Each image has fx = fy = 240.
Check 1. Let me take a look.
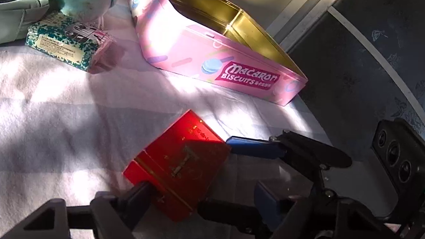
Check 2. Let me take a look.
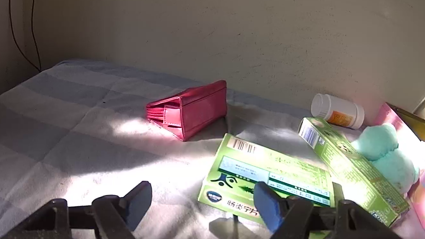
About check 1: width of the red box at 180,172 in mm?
Approximately 53 mm
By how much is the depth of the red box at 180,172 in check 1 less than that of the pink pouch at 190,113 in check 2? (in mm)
110 mm
